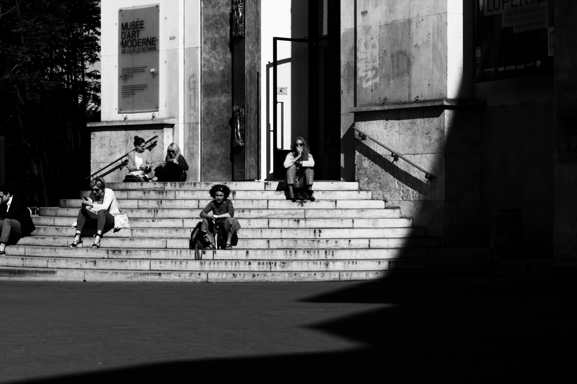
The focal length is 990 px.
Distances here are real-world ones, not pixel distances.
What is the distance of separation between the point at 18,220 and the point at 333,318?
30.0 feet

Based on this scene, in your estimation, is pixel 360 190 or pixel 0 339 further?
pixel 360 190

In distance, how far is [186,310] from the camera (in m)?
11.6

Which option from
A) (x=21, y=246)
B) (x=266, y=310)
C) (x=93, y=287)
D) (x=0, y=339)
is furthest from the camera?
(x=21, y=246)

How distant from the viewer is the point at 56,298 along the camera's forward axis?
1305 centimetres

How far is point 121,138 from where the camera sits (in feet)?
75.0

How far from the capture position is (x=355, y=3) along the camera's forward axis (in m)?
19.6

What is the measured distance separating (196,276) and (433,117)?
5.53 m

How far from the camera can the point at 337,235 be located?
17.0m

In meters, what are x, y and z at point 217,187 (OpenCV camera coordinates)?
(-1.18, -0.08, 16.47)

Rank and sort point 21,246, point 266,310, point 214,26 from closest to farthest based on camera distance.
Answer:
point 266,310 → point 21,246 → point 214,26

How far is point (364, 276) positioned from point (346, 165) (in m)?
5.14

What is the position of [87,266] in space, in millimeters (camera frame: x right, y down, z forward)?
(-3276, 1211, 16115)

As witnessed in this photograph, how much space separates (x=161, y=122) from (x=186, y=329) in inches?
500

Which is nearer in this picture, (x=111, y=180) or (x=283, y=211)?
(x=283, y=211)

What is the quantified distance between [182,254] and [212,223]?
749 mm

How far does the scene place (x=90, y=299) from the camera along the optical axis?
42.0 feet

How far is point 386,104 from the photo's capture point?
61.6ft

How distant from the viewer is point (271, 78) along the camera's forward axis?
75.2ft

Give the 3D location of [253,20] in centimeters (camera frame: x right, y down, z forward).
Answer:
(-80, -389, 2248)

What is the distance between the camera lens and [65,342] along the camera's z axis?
9080 mm

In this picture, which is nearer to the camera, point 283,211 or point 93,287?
point 93,287

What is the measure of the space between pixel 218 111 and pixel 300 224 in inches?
230
